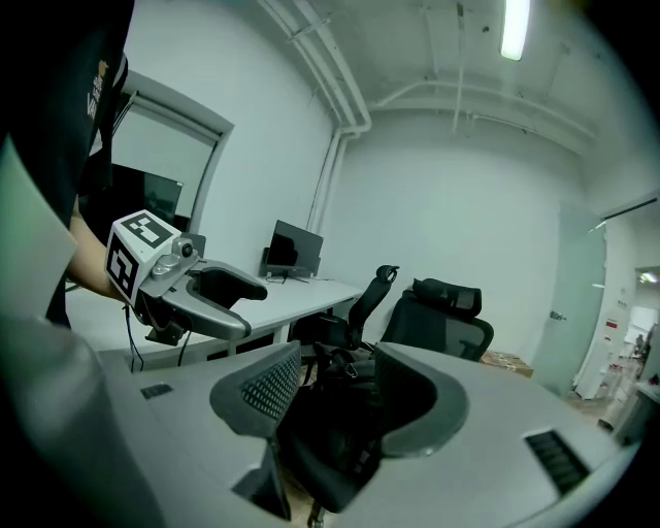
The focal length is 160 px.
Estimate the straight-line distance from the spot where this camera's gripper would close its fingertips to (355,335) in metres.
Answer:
1.417

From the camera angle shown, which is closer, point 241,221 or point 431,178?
point 241,221

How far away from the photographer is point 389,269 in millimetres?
1251

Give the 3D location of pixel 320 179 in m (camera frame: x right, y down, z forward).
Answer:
(-0.153, -1.059, 1.789)

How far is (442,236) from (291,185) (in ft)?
5.660

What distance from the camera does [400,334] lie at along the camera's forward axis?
0.803 meters

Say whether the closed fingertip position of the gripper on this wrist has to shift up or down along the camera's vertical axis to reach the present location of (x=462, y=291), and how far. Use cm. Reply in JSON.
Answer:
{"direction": "down", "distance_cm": 8.8}

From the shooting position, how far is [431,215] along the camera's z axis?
1.586 meters

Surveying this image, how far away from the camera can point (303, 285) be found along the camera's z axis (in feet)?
4.446

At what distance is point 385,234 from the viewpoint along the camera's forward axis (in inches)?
70.18

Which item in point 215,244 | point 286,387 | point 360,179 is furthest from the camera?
point 360,179

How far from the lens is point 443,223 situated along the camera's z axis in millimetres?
1532

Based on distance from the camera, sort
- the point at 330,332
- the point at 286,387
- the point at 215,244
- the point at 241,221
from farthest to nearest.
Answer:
1. the point at 330,332
2. the point at 241,221
3. the point at 215,244
4. the point at 286,387

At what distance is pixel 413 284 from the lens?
1650mm

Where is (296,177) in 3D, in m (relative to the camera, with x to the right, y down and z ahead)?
(-0.372, -0.904, 1.468)

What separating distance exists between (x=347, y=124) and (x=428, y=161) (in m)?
1.189

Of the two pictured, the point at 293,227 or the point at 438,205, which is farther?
the point at 438,205

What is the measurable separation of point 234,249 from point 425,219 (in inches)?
76.42

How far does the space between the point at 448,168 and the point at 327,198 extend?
1.606 m

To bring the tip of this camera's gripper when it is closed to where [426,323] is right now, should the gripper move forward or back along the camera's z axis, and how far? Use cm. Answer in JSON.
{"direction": "forward", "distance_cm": 63.7}

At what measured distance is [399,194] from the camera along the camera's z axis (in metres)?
1.728

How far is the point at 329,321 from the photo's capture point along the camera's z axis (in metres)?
1.192

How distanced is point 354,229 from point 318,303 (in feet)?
3.989

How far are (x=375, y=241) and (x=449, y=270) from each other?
2.966ft

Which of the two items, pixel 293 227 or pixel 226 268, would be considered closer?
pixel 226 268

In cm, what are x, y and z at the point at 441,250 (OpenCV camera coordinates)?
(122.2, -17.2, 153.9)

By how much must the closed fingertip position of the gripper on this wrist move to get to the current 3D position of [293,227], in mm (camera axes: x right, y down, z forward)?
(-313, -364, 1130)
